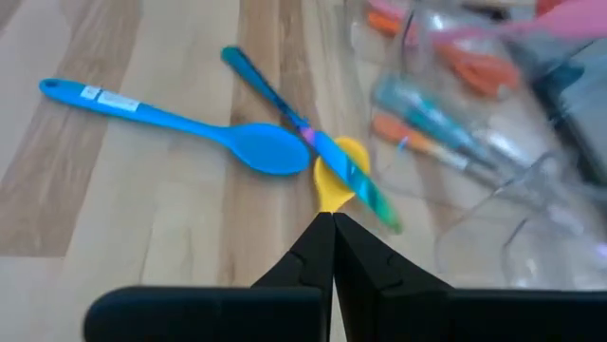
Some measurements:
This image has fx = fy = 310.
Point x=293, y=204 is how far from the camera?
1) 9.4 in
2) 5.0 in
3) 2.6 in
1
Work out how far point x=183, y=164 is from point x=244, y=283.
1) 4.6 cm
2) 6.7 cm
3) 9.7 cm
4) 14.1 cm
3
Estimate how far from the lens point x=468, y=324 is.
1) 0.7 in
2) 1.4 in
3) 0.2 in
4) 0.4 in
2
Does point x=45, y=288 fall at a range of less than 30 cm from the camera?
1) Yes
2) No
1
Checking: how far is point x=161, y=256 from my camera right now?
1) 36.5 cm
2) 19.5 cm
2
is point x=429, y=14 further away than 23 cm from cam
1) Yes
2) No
1
